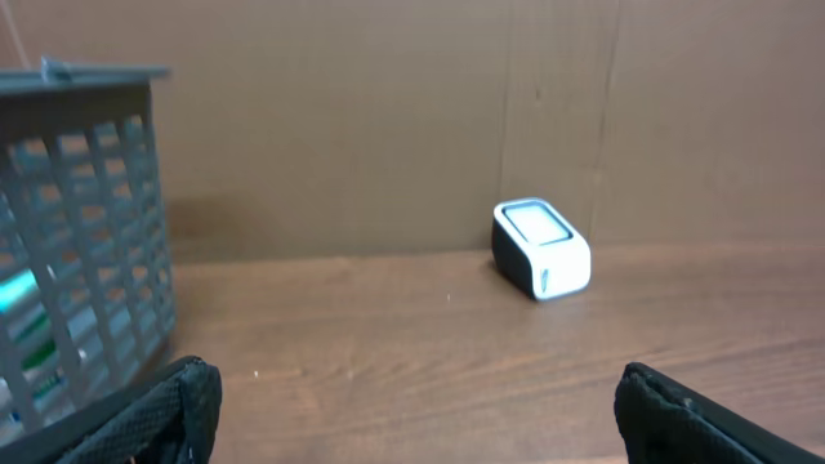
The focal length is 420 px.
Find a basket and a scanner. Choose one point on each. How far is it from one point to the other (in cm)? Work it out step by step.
Basket: at (77, 245), depth ≈ 27.2 cm
Scanner: at (542, 249), depth ≈ 50.8 cm
Difference in the image plane ≈ 37.6 cm
Depth difference = 50.8 − 27.2 = 23.6 cm
Straight-line distance = √(difference in the image plane² + depth difference²) = √(37.6² + 23.6²) = 44.4 cm
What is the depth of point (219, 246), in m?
0.662
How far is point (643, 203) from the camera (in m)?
0.646
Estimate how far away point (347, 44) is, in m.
0.552
